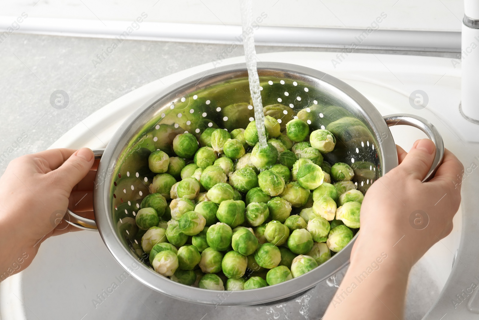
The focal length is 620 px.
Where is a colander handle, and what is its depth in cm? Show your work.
Location: (79, 219)
Edge pixels: (78, 227), (98, 148)
Apparent span = sqrt((98 - 78)^2 + (227 - 148)^2) = 81 px
Real span ≈ 7.0 cm
Distance = focal length * real span / apparent span = 620 * 7.0 / 81 = 53.6 cm
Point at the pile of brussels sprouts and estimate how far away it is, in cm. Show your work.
Location: (246, 206)
Edge pixels: (137, 225), (356, 186)
Apparent span = sqrt((356 - 137)^2 + (225 - 186)^2) = 222 px
Real span ≈ 20.8 cm
Distance = focal length * real span / apparent span = 620 * 20.8 / 222 = 58.1 cm
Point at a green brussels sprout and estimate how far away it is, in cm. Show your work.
Location: (244, 179)
Edge pixels: (229, 179), (257, 179)
Apparent span = 257 - 229 = 28 px
Real span ≈ 2.7 cm
Distance = focal length * real span / apparent span = 620 * 2.7 / 28 = 59.8 cm
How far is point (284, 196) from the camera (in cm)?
59.8
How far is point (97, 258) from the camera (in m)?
0.620
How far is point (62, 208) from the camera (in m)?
0.542
